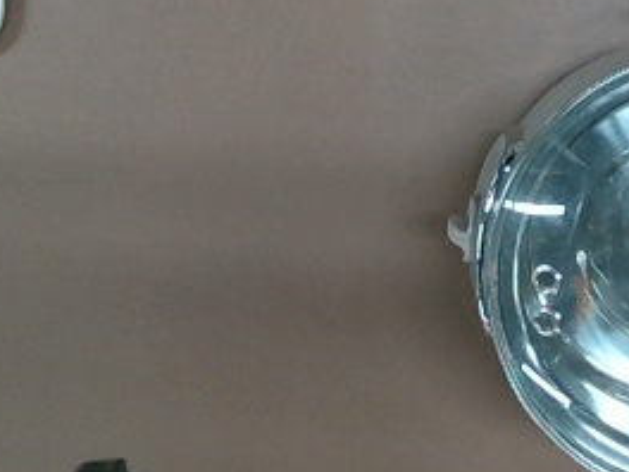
Question: distance camera the spot at pixel x=170, y=396
In centimeters, please. Leave out the unit.
Answer: 67.7

Question: distance camera the spot at pixel x=501, y=84
In centimeters, please. Leave out the unit.
Answer: 58.5

Question: distance camera the spot at pixel x=17, y=380
In centimeters, please. Leave out the unit.
Answer: 70.0

Question: distance camera the spot at pixel x=91, y=70
In centimeters, please. Leave out the unit.
Answer: 64.5

Question: distance camera the spot at pixel x=272, y=244
In centimeters, please. Leave out the unit.
Answer: 64.0

